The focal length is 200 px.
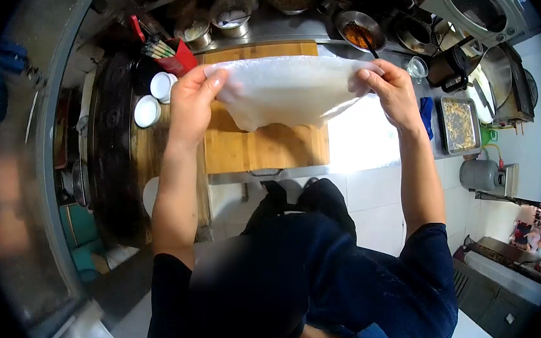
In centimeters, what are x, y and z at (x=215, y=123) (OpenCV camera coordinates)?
(-19.2, -15.7, 64.5)

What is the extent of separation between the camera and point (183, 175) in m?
0.29

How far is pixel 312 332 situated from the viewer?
15.8 cm

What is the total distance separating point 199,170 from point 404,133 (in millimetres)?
626

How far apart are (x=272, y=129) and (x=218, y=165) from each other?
22.8 centimetres

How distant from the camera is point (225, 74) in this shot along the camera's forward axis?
249 millimetres

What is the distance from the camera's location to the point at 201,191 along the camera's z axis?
2.172ft

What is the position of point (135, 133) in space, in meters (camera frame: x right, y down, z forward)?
(-0.556, -0.140, 0.657)

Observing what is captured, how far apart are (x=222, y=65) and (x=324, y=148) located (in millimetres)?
497

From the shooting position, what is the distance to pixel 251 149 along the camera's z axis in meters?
0.67

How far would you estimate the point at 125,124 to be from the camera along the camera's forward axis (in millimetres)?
614

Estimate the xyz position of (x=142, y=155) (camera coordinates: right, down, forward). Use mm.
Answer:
(-514, -49, 667)

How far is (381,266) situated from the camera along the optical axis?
9.67 inches

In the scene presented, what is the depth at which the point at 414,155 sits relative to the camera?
0.911 ft

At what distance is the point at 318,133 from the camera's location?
0.66m

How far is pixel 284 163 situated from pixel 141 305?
2.021ft

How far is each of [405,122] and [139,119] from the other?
2.615 feet
